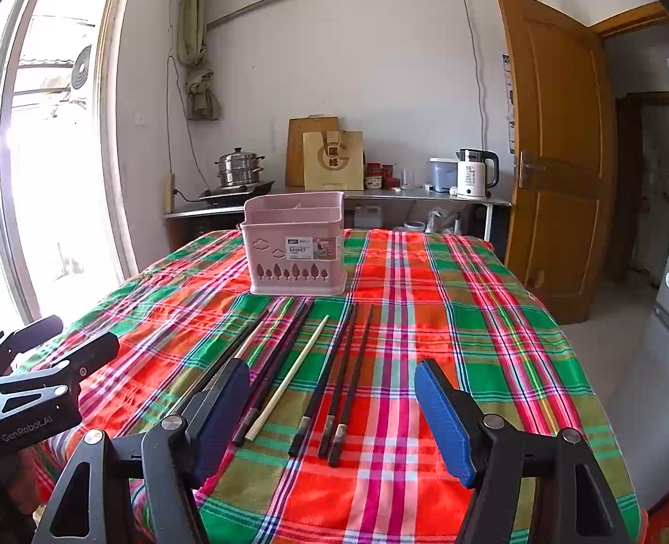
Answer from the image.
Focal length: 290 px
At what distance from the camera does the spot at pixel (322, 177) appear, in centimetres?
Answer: About 146.9 centimetres from the camera.
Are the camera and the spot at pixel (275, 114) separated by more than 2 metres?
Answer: no
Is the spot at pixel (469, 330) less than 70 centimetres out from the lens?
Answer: yes
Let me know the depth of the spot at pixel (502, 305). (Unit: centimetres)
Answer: It's roughly 35.8 centimetres from the lens.
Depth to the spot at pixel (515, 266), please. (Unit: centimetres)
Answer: Depth: 130.2 centimetres.
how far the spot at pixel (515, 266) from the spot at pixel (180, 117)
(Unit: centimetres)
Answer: That's roughly 208.9 centimetres.
